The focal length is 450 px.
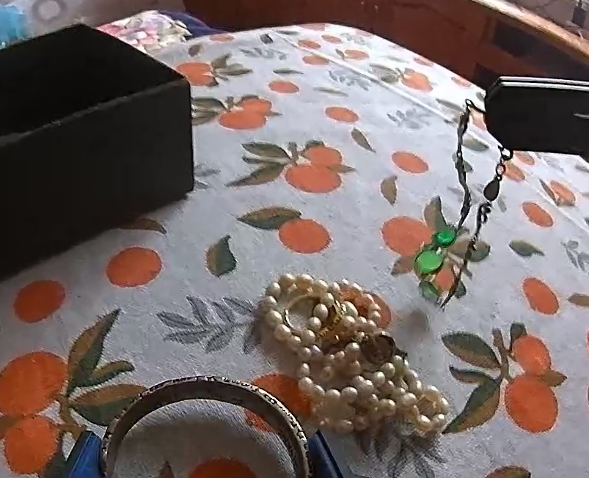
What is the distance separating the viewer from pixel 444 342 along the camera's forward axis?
16.0 cm

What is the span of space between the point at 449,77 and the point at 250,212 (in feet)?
0.892

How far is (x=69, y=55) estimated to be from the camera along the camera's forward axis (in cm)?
22.5

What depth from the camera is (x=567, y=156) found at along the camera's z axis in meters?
0.308

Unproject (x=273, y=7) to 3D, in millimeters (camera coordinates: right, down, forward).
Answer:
(-42, -933, 1645)

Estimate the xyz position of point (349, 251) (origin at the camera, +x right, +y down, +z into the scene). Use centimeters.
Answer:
(2.3, 0.5, 18.6)

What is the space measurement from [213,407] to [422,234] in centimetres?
12.3

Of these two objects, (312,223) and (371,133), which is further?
(371,133)

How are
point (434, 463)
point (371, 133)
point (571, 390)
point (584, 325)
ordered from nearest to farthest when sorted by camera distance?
point (434, 463), point (571, 390), point (584, 325), point (371, 133)

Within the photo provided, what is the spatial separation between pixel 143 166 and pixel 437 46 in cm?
130.7

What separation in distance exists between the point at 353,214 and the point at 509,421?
11.0cm

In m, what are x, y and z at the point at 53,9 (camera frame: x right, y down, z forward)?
(-0.965, -1.067, 1.597)

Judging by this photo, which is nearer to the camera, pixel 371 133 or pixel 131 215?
pixel 131 215

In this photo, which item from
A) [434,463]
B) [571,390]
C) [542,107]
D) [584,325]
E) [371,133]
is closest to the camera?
[542,107]

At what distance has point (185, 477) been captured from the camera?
0.363 ft

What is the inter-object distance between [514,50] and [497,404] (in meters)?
1.220

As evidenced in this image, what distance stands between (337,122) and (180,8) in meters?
2.150

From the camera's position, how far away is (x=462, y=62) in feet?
3.944

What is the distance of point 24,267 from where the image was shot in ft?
0.514

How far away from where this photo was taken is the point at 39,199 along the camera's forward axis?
0.475 feet

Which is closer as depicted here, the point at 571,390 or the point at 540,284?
the point at 571,390

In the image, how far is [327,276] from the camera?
174mm

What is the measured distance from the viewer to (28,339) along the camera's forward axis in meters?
0.135
